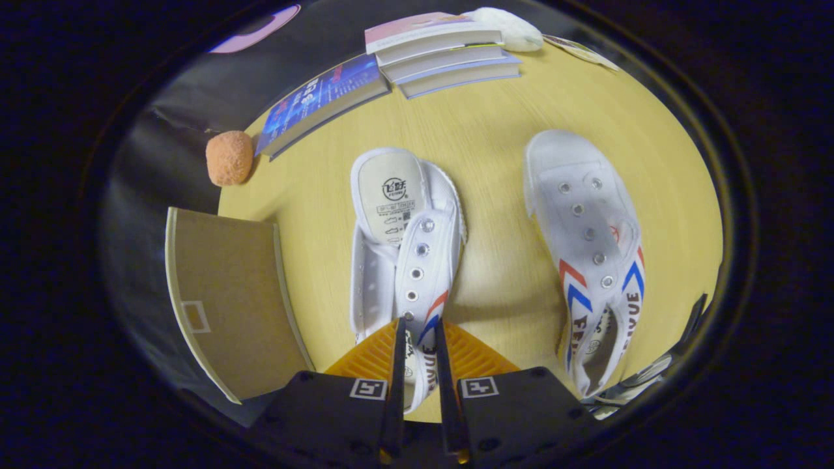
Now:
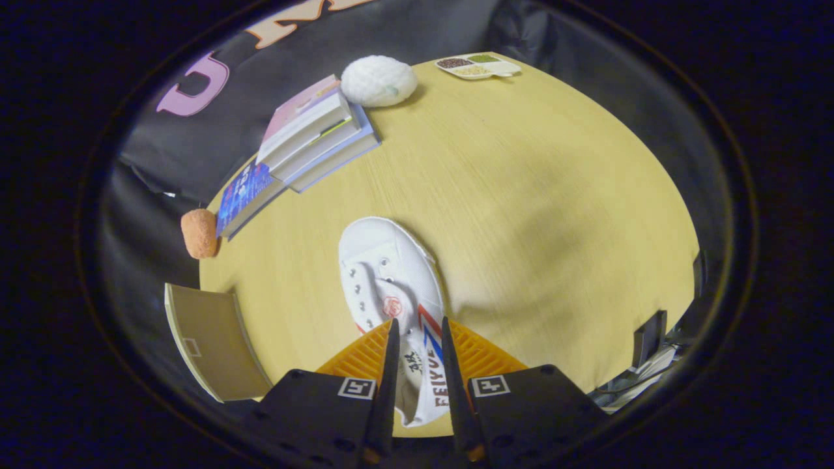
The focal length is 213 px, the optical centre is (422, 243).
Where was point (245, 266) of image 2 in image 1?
[298, 187]
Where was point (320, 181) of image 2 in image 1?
[446, 90]
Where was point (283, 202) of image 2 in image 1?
[380, 107]
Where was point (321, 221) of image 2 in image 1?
[460, 128]
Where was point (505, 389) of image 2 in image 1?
on the gripper
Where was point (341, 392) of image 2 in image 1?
on the gripper
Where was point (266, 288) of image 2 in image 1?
[346, 210]
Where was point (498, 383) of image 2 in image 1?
on the gripper
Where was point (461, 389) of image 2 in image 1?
on the gripper
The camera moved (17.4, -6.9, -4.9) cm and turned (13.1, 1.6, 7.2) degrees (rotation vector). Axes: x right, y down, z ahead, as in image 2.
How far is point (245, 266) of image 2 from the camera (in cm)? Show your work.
In image 1: (298, 187)
Lens distortion: too large to triangulate
Depth by eye ≈ 33.2 cm
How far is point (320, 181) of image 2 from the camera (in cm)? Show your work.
In image 1: (446, 90)
Lens distortion: too large to triangulate
Depth by eye ≈ 32.4 cm
